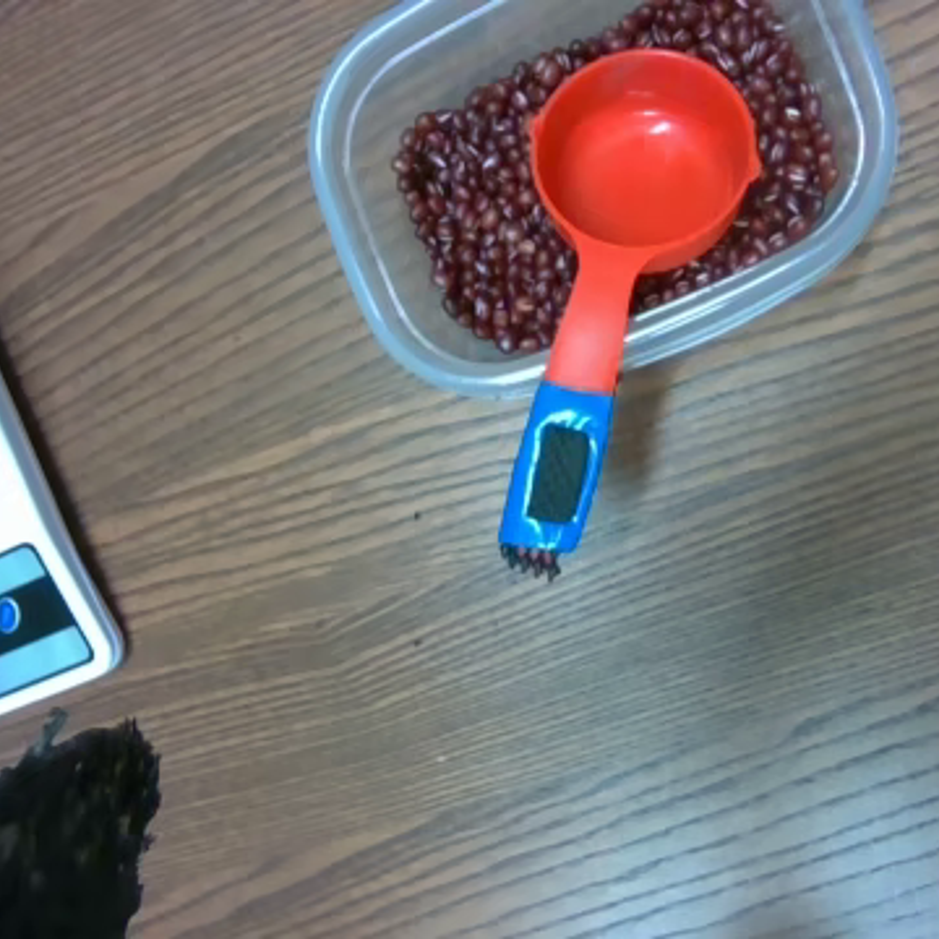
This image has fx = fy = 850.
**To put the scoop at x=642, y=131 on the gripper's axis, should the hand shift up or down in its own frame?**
up

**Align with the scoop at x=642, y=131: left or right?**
right

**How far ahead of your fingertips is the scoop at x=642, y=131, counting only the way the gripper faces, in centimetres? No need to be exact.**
22

